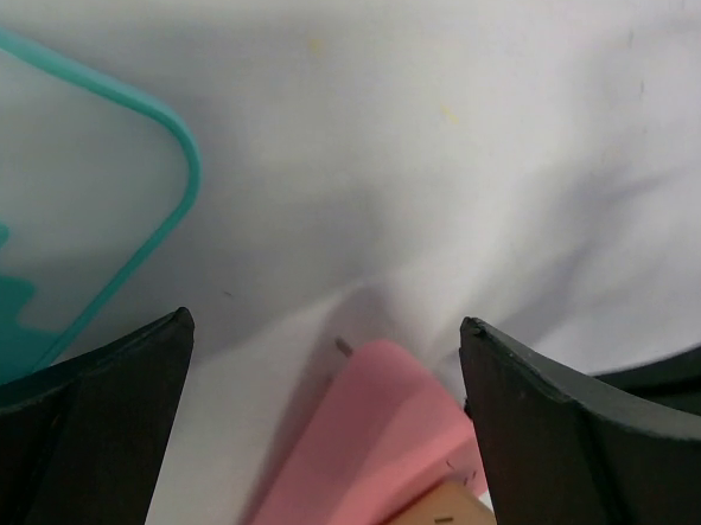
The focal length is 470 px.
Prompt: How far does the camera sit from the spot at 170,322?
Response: Approx. 132 millimetres.

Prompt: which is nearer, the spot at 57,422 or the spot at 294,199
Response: The spot at 57,422.

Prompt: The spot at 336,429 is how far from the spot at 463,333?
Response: Approx. 80 millimetres.

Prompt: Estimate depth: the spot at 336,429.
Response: Approx. 195 millimetres.

